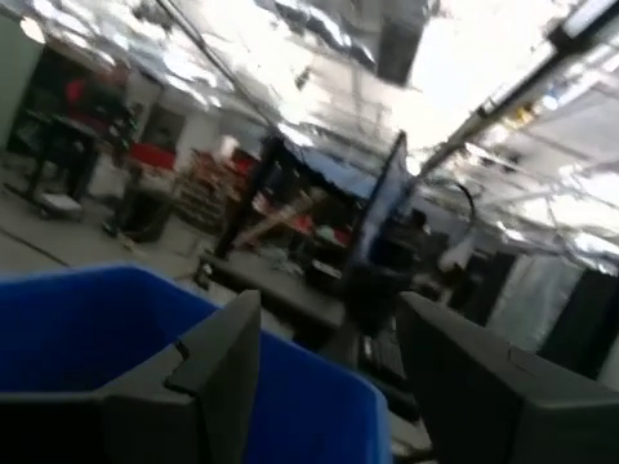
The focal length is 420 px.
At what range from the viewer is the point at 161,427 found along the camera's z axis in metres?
0.04

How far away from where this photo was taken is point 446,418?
0.08 metres

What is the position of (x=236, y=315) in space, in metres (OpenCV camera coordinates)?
(-0.015, 0.018, 0.088)

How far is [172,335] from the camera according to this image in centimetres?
58.3

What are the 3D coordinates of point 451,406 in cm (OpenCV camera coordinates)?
(2.7, 3.3, 7.9)

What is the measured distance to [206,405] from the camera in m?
0.06

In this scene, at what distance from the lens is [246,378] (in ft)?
0.28

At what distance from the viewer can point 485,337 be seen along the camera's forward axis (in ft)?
0.26

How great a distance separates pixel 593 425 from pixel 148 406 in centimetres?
4.9

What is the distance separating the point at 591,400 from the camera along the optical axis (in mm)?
57

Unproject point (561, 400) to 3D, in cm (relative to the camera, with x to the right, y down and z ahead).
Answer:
(3.4, 2.3, 5.7)

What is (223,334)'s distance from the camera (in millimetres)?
78

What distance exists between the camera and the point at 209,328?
8.0 centimetres
